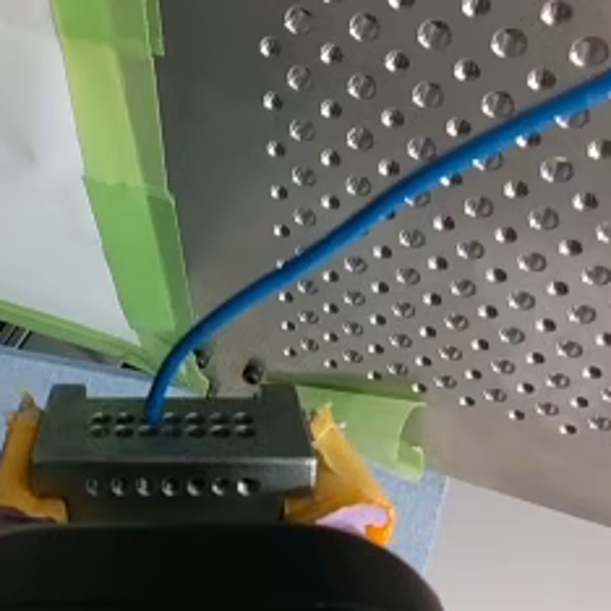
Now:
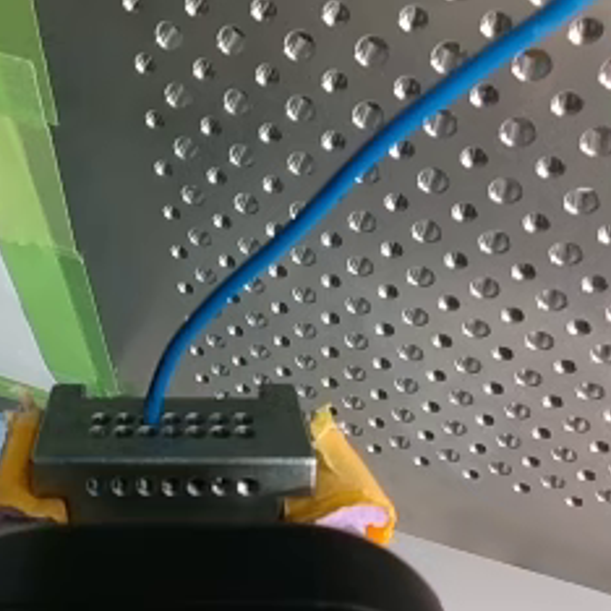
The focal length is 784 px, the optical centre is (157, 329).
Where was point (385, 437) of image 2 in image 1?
[479, 390]
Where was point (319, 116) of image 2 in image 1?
[454, 42]
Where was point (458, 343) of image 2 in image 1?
[574, 291]
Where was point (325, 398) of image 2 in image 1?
[419, 348]
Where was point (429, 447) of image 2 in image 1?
[527, 400]
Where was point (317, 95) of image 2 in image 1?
[454, 19]
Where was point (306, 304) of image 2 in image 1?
[412, 248]
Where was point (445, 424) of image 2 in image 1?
[547, 376]
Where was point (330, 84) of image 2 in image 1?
[470, 8]
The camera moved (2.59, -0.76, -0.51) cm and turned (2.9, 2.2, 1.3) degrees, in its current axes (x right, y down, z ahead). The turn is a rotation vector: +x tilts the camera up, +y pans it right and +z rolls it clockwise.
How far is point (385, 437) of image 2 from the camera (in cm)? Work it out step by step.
In image 1: (479, 390)
Lens distortion: small
Without the rotation = (479, 390) rotated by (-2.9, -2.2, -1.3) degrees = (448, 422)
Shift in x = 448 - 385 = 63 px
Pixels from centre = 448 - 157 = 291 px
Depth = (focal length * move right - pixels from centre * move ahead) / shift = (784 * 2.59 - 291 * (-0.51)) / 63 = (2030.56 - (-148.41)) / 63 = 2178.97 / 63 = 34.6 cm
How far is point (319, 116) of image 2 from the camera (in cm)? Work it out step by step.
In image 1: (454, 42)
Lens distortion: small
Without the rotation = (454, 42) rotated by (-2.9, -2.2, -1.3) degrees = (409, 84)
Shift in x = 409 - 319 = 90 px
Pixels from centre = 409 - 157 = 252 px
Depth = (focal length * move right - pixels from centre * move ahead) / shift = (784 * 2.59 - 252 * (-0.51)) / 90 = (2030.56 - (-128.52)) / 90 = 2159.08 / 90 = 24.0 cm
